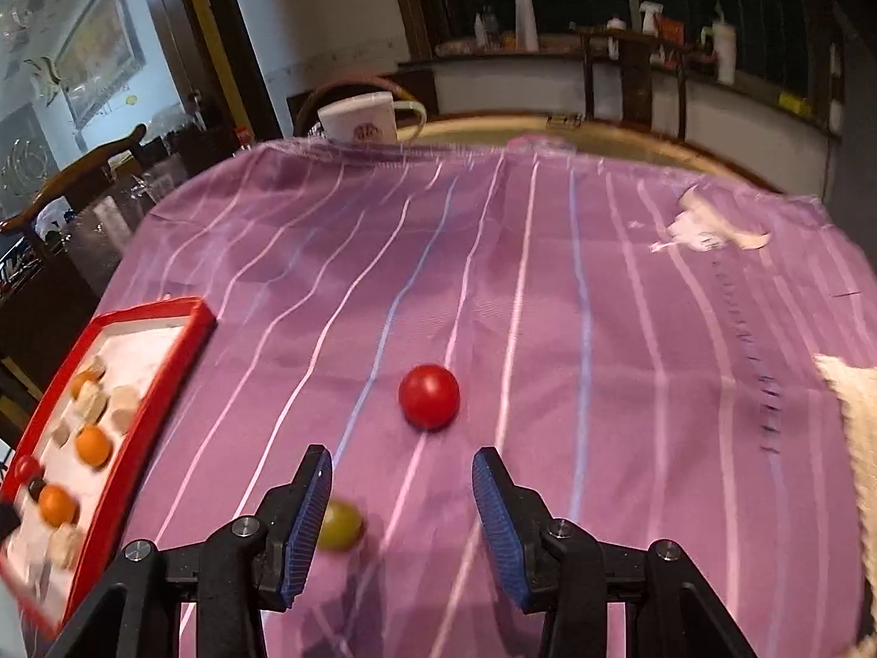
Turn this picture through a half turn: is the purple striped cloth at column 651, row 389 then on the left or right of it?
left
With one ping from a sonar on the camera, would it pick up the echo off the white mug at column 362, row 119 before the one off the red tomato at column 430, row 389?
no
Which statement about distance from the camera is true: the white mug at column 362, row 119 is nearer or the red tomato at column 430, row 389 is nearer?
the red tomato is nearer
